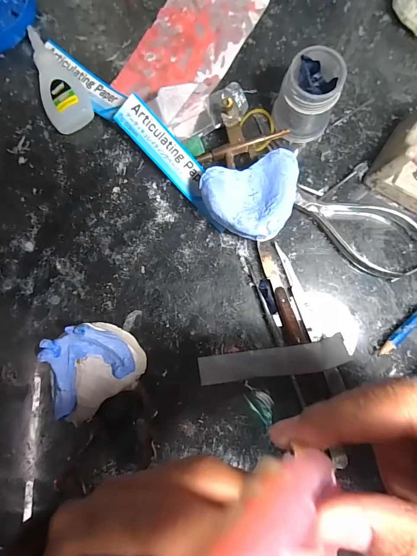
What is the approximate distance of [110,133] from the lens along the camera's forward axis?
0.877 feet

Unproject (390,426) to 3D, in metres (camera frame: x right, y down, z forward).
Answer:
(0.051, 0.041, 0.091)

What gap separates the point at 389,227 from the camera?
0.26m

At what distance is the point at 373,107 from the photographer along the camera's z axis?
0.26m

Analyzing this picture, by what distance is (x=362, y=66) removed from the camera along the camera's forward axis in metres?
0.27

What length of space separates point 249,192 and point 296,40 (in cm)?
14.5

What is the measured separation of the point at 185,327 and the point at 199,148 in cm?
13.9

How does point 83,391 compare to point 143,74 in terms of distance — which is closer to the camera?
point 83,391

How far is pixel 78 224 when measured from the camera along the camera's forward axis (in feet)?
0.86

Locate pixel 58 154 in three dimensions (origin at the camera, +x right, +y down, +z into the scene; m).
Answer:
(-0.122, -0.100, 0.267)

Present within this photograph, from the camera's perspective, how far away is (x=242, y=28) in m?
0.27

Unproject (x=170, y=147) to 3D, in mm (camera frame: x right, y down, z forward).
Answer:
(-29, -100, 251)

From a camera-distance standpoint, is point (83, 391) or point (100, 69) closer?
point (83, 391)

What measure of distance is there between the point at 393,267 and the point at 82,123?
0.27m

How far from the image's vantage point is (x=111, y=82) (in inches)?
10.55

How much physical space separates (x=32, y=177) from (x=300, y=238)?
220 millimetres

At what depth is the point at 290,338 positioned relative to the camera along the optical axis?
0.24m

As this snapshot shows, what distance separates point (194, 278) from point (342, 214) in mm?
127

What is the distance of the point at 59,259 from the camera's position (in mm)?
259

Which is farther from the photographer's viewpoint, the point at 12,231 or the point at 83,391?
the point at 12,231
